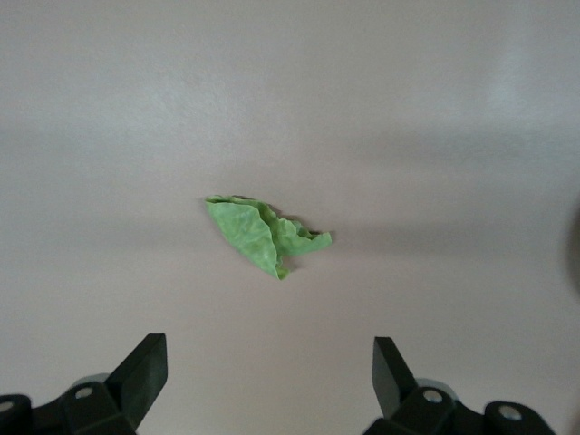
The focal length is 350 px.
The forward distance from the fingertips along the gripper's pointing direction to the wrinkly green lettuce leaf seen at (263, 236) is 19.8 centimeters.
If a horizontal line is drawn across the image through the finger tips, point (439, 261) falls above it.
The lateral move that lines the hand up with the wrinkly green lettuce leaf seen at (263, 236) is 2.0 centimeters left.
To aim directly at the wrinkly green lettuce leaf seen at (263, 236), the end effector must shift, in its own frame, up.
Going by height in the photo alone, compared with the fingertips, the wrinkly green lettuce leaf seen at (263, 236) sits higher.
